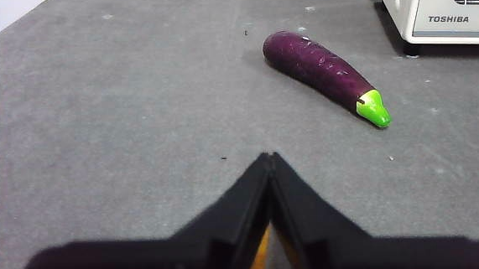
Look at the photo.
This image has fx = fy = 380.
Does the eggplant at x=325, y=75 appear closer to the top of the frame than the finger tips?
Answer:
Yes.
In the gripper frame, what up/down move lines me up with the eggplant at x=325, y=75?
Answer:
0.043 m down.
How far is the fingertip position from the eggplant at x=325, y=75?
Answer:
0.245 m.
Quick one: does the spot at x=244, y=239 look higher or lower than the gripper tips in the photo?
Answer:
Lower.
